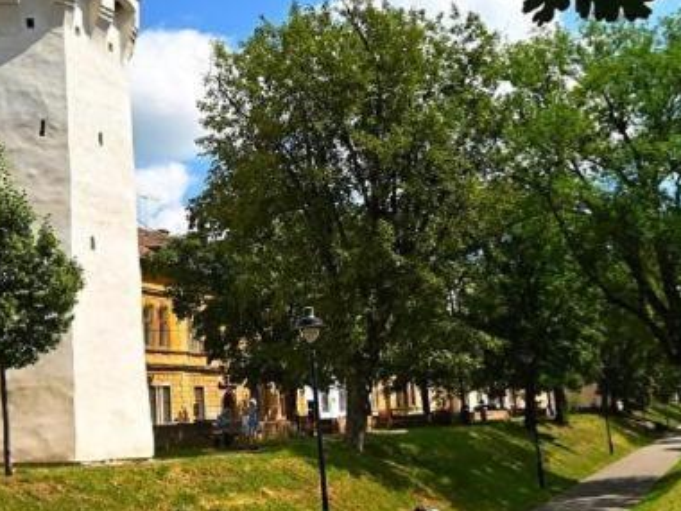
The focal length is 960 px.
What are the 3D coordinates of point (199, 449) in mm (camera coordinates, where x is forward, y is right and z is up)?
(36993, -5414, -7330)

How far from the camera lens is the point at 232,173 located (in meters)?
32.0

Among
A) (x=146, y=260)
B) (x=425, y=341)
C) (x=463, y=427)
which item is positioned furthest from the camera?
(x=146, y=260)

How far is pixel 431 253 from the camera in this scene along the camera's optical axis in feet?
101

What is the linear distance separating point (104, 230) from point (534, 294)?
19.2m

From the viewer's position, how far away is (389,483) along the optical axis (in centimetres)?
2930

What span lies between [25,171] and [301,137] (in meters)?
9.06

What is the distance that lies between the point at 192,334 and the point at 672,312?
2608 cm

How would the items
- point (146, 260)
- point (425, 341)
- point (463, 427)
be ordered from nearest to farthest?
point (425, 341) → point (463, 427) → point (146, 260)

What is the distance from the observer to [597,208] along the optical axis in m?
31.0

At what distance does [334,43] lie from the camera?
103ft

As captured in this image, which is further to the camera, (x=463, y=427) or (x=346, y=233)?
(x=463, y=427)

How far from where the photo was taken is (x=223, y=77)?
32.8 m

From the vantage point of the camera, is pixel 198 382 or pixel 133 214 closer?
pixel 133 214

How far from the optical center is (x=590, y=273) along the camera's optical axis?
109 ft

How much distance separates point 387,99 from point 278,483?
13.3m

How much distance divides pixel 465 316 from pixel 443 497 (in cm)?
720

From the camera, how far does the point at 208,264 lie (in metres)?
41.6

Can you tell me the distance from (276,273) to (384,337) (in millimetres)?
4088

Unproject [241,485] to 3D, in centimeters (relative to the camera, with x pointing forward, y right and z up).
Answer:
(2397, -248, -561)

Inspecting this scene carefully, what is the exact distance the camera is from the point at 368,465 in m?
30.1

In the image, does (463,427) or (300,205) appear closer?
(300,205)

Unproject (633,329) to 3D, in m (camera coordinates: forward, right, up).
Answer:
(36.88, 10.98, -2.69)
